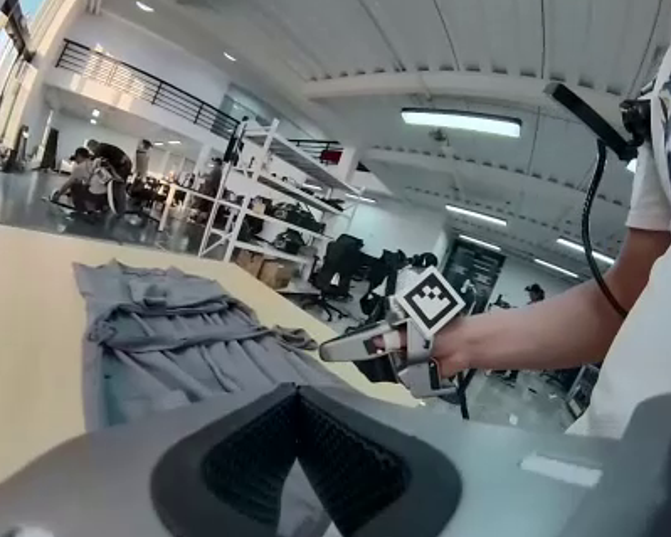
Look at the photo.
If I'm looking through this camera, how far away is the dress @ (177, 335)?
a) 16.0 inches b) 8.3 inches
a

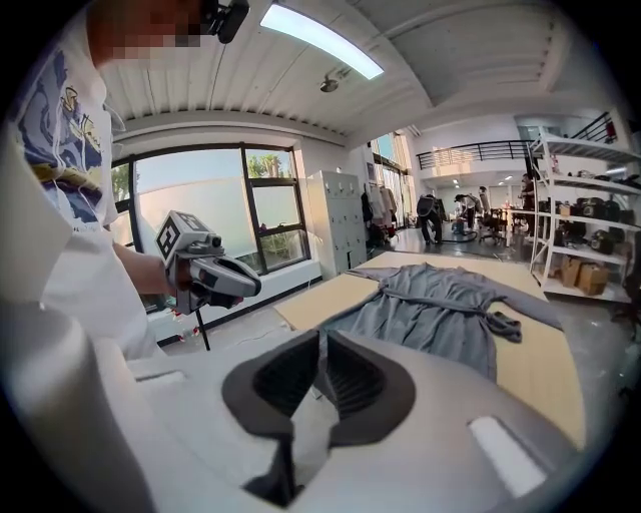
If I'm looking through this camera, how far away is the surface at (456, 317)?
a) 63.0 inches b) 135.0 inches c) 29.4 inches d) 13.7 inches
d

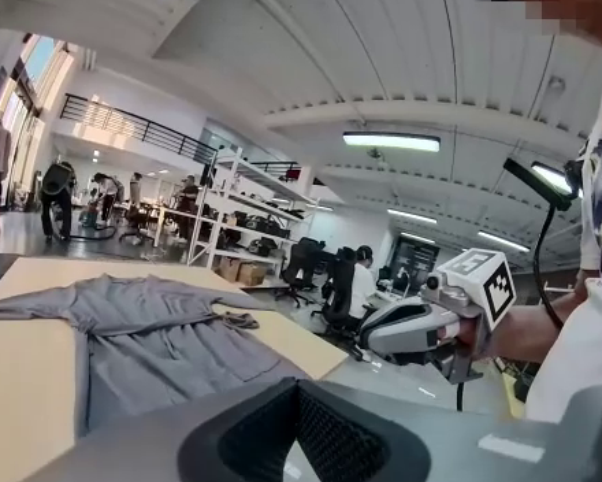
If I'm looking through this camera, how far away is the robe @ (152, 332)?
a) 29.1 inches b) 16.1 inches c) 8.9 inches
b

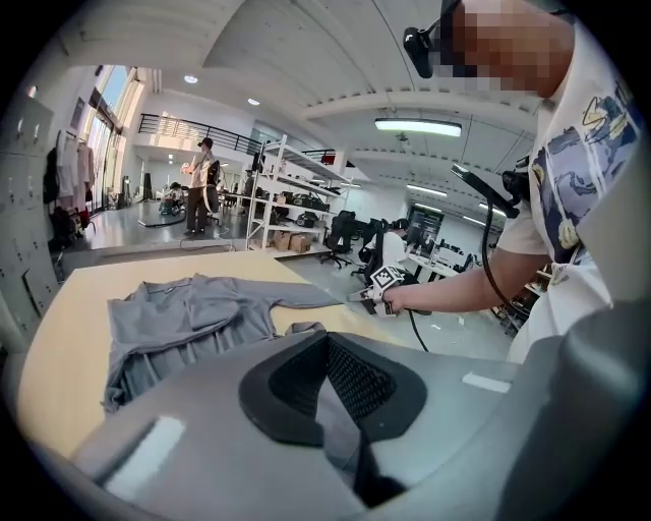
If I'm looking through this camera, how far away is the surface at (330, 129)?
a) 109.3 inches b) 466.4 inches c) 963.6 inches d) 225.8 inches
a

